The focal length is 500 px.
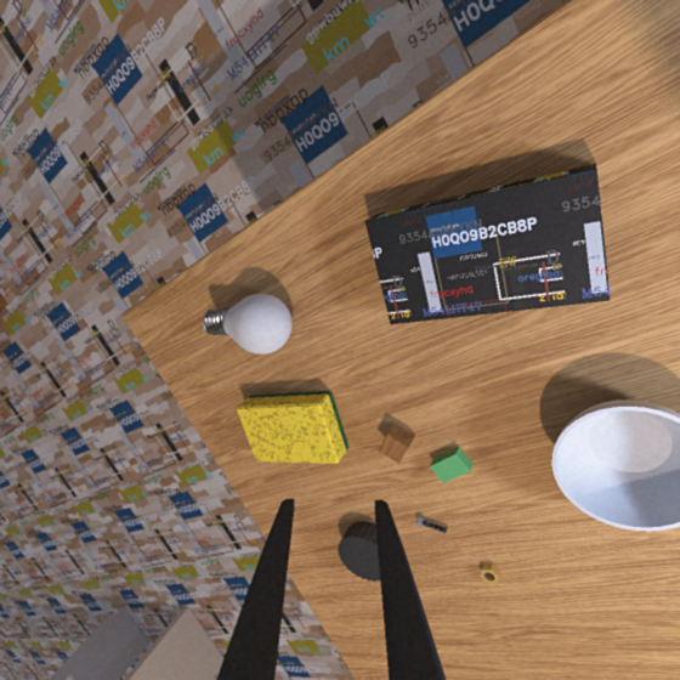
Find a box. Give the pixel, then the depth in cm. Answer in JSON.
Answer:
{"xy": [494, 249], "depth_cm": 33.9}

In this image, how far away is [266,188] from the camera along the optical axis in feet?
3.736

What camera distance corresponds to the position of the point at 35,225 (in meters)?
1.530

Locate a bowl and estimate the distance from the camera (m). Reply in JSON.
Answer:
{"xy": [622, 464], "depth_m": 0.385}

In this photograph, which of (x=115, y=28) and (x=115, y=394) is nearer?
(x=115, y=28)

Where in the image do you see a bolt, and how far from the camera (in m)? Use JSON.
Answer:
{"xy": [430, 525], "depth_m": 0.490}

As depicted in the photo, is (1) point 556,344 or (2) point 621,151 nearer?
(2) point 621,151

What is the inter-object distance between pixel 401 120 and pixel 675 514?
1.122ft

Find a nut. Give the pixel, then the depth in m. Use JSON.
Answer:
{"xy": [487, 573], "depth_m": 0.489}

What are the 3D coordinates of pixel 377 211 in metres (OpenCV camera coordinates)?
(0.029, -0.101, 0.394)

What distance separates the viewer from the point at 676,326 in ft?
1.102

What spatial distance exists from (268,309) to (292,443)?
0.482ft

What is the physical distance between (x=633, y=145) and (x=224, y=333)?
348mm

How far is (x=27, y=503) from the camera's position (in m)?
2.331

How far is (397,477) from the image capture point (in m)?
0.492

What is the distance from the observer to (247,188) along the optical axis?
1161 mm

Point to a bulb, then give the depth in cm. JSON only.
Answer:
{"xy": [253, 323], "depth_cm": 42.6}

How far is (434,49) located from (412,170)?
25.85 inches

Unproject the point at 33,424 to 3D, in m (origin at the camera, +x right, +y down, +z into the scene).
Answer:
(-1.242, 0.342, 2.017)

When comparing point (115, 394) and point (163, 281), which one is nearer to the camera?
point (163, 281)

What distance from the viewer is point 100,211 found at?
4.565 feet

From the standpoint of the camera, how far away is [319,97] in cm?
100.5

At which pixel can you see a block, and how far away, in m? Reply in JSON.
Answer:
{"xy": [451, 465], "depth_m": 0.445}
